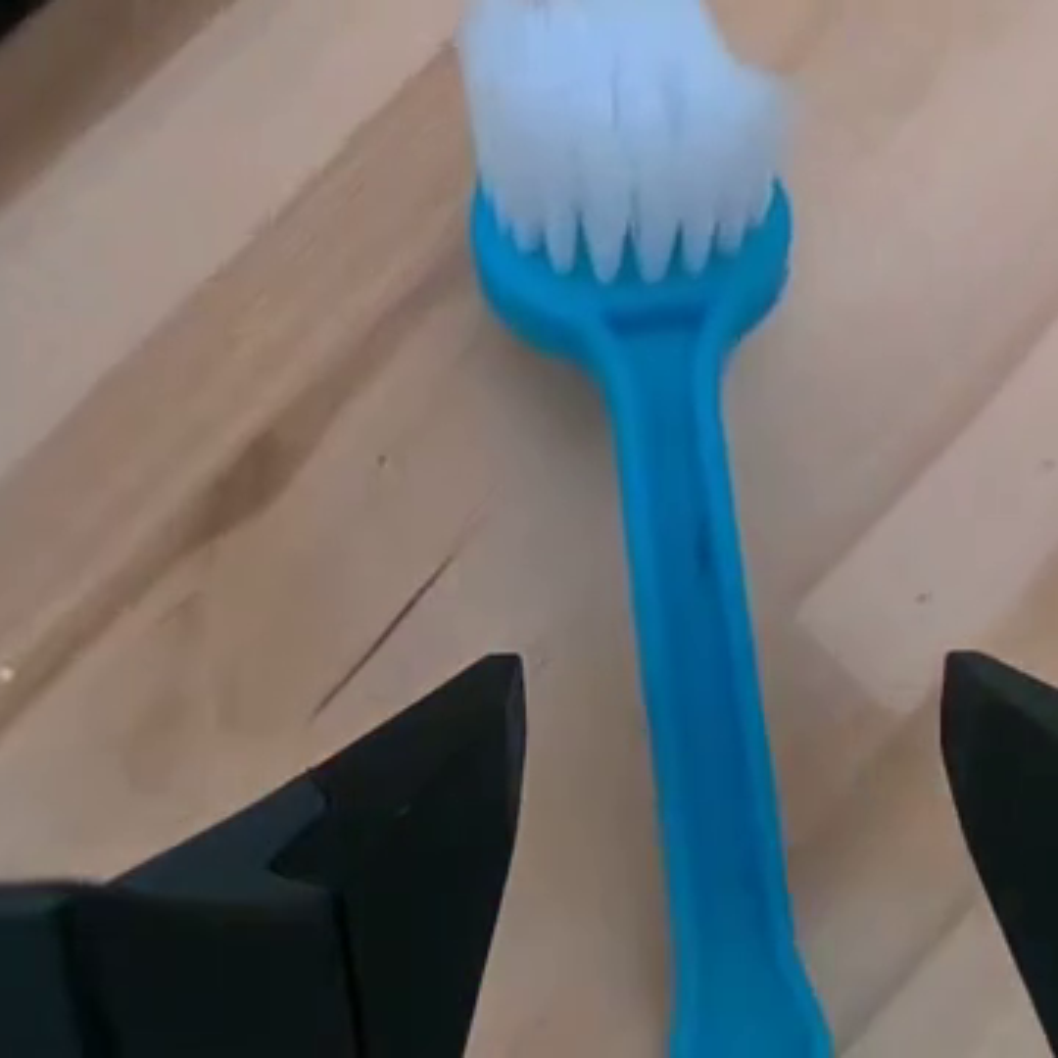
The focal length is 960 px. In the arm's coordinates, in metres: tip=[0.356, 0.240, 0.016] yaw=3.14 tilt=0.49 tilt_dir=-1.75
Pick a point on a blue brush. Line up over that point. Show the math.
Blue brush: pixel (630, 289)
Going straight down, the gripper lands at: (742, 704)
Offset right in the image ≈ -0.013 m
Offset up in the image ≈ 0.044 m
Image right, in the arm's axes = (cos(yaw), sin(yaw)) = (cos(3.14), sin(3.14)) = (-1.000, 0.002)
Image up, in the arm's axes = (-sin(yaw), cos(yaw)) = (-0.002, -1.000)
Move = offset right · image right + offset up · image up = -0.013 · (-1.000, 0.002) + 0.044 · (-0.002, -1.000) = (0.013, -0.044) m
New position = tip + move = (0.356, 0.240) + (0.013, -0.044) = (0.369, 0.196) m
Length of the move = √(0.013² + (-0.044)²) = 0.046 m
Lined up already (within 0.02 m)? 0.046 ≥ 0.02, so no
